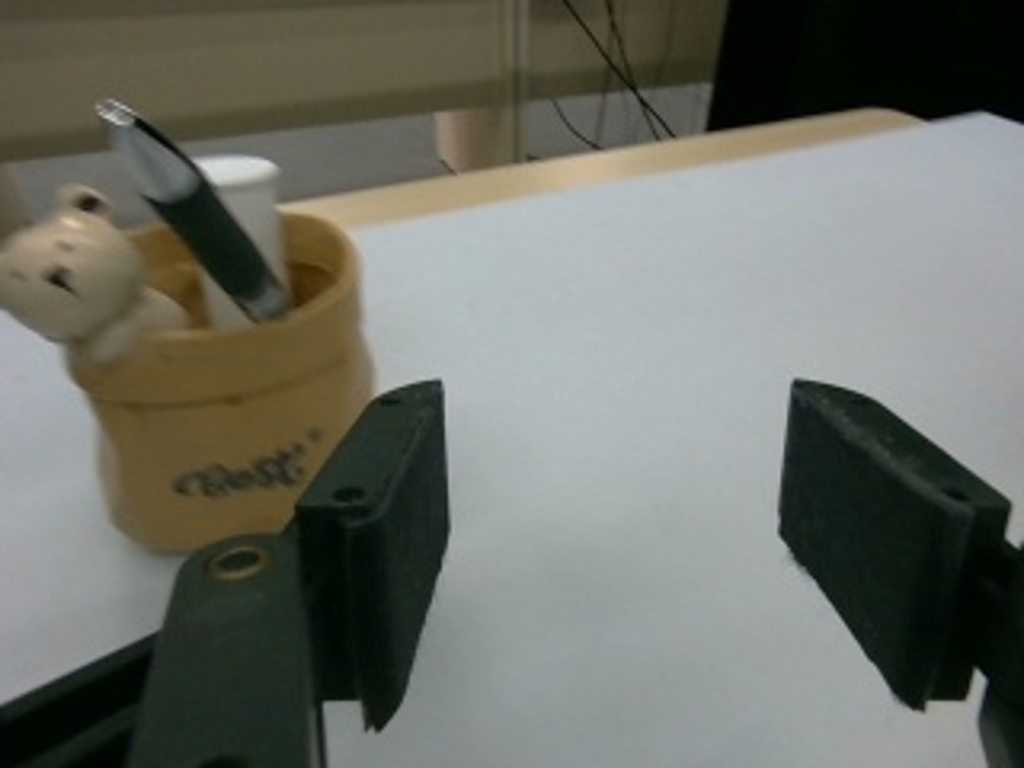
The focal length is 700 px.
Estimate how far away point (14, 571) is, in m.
0.201
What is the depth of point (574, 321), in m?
0.318
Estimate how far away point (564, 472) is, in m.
0.243
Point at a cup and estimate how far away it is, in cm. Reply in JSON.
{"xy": [225, 417], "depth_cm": 17.6}
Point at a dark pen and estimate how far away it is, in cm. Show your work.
Pixel: (193, 206)
Opposite edges: (170, 225), (213, 187)
Apparent span = √((213 - 170)² + (225 - 187)²) = 57 px
Actual span ≈ 1.2 cm
Depth = focal length × actual span / apparent span = 700 × 1.2 / 57 = 14.7 cm
